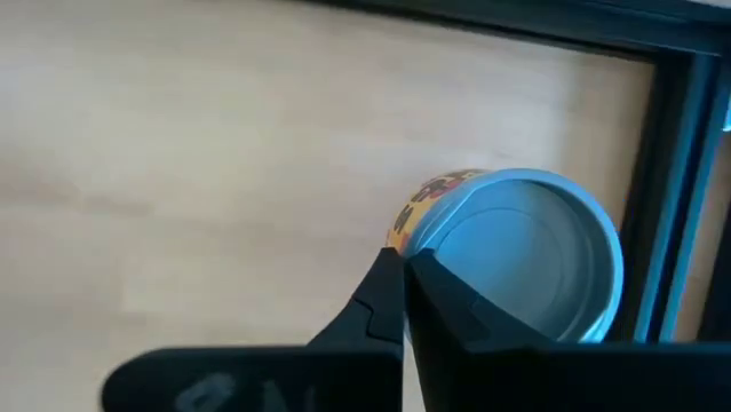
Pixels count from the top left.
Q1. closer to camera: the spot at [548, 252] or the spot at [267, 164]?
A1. The spot at [548, 252], I think.

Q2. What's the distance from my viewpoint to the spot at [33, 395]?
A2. Depth: 17.4 centimeters.

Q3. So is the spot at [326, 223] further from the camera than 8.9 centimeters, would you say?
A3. Yes

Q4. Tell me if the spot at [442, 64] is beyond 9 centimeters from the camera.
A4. Yes

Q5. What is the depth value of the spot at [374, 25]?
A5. Maybe 16.3 centimeters.

